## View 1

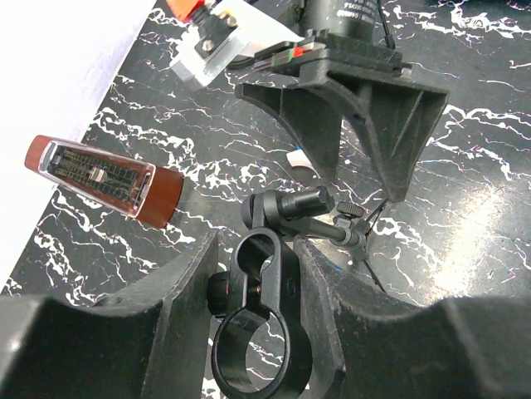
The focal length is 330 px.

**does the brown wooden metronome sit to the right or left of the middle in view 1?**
Left.

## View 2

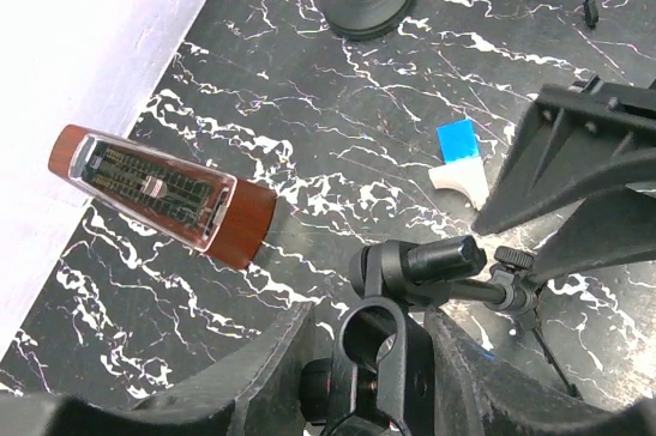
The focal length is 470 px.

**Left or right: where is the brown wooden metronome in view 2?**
Left.

